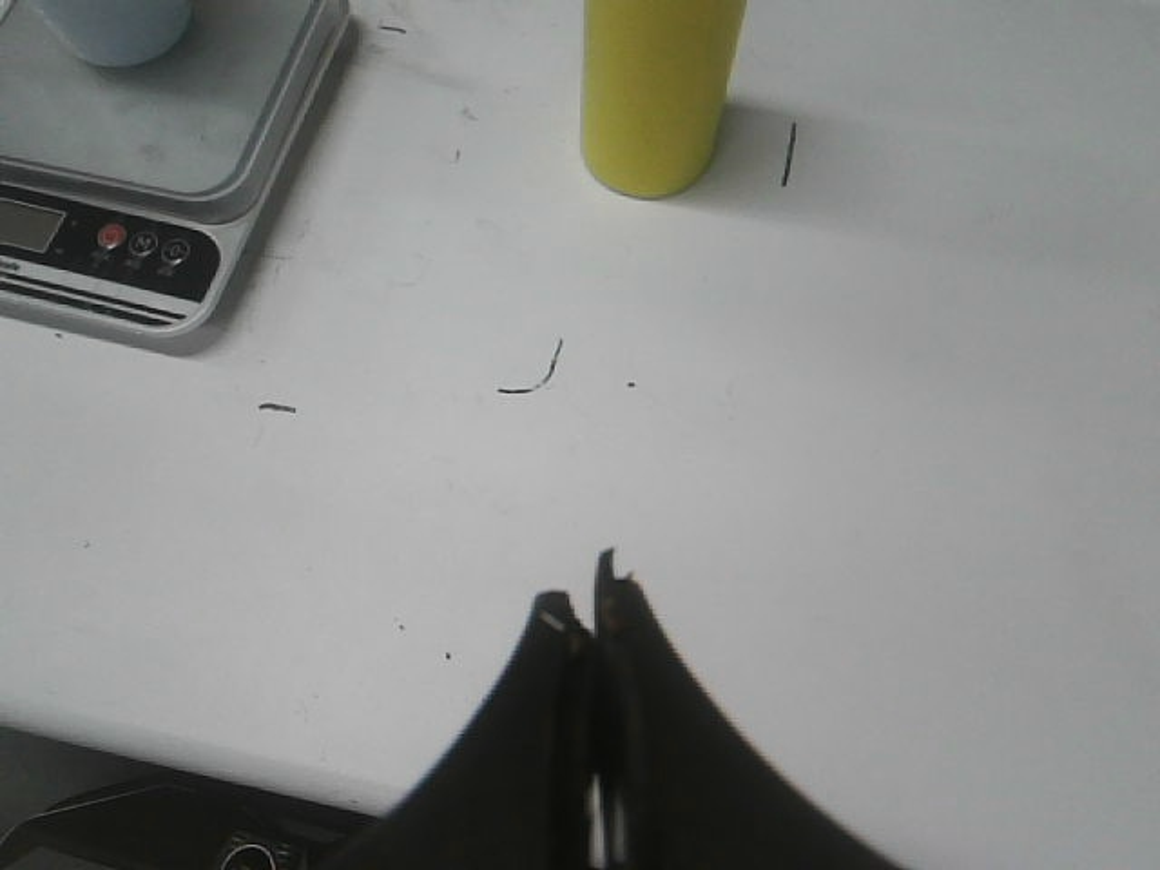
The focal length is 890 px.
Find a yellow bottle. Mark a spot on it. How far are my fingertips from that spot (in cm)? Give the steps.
Where the fingertips would meet: pixel (597, 658), depth ≈ 11.7 cm
Yellow bottle: pixel (660, 91), depth ≈ 34.4 cm
Forward = object depth − fingertip depth = 34.4 − 11.7 = 22.7 cm
Right of the fingertips ≈ 3.0 cm
Down from the fingertips ≈ -15.6 cm
Total distance = √(forward² + right² + down²) = √(22.7² + 3.0² + (-15.6)²) = 27.7 cm
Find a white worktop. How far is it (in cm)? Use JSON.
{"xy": [869, 454], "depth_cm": 36.5}
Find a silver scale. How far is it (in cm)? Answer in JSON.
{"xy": [202, 202], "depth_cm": 37.1}
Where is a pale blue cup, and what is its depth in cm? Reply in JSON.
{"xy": [113, 28], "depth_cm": 36.8}
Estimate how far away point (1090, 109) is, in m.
0.439
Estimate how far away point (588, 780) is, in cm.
9.0
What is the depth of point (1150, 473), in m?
0.363
